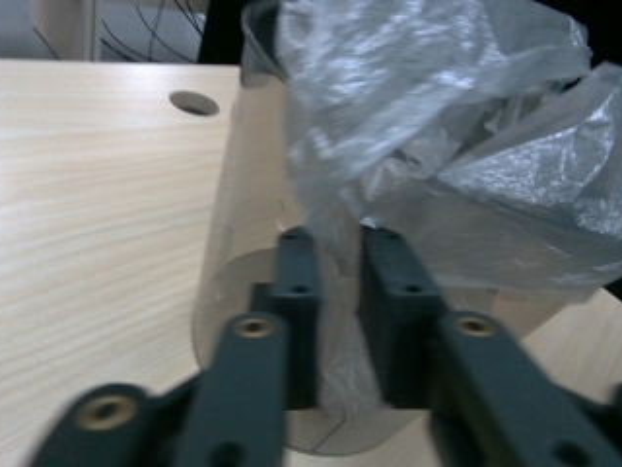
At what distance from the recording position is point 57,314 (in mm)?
206

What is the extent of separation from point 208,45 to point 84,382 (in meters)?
1.551

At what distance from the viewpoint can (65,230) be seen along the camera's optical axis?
9.65 inches

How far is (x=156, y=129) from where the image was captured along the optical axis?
359 millimetres

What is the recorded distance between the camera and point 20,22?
179.0 cm

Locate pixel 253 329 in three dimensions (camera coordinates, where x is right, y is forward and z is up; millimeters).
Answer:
(-10, 70, -16)

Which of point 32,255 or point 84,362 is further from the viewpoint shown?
point 32,255

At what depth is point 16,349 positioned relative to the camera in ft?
0.613

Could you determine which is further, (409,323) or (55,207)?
(55,207)

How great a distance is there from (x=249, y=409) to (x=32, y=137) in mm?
323

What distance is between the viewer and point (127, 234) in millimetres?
261

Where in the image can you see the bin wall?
(247,195)

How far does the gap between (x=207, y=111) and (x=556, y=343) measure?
1.235ft

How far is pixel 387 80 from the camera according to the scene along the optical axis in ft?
0.345

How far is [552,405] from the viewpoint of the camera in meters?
0.053

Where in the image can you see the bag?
(477, 146)

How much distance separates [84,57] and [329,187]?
68.69 inches

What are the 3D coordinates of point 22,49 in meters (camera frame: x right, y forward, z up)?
(-1.146, 1.632, 0.729)

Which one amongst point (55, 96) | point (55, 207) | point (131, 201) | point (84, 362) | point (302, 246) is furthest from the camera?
point (55, 96)
